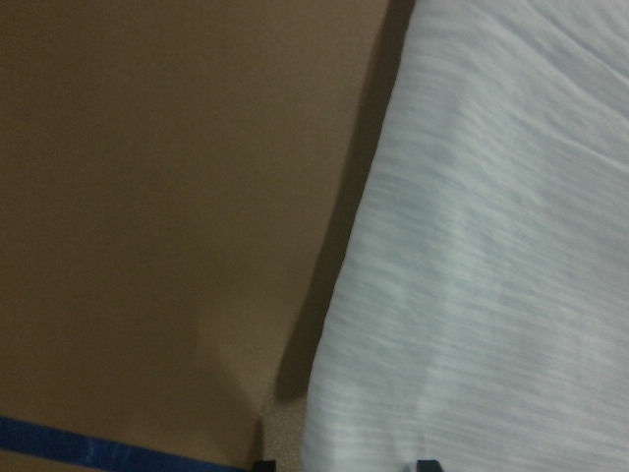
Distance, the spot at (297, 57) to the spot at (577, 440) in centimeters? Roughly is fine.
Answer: ~17cm.
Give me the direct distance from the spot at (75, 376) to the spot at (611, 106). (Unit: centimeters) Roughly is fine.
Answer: ~20cm.
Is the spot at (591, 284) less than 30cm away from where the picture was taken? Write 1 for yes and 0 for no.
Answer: 1
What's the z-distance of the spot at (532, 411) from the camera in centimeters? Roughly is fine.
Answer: ~17cm.
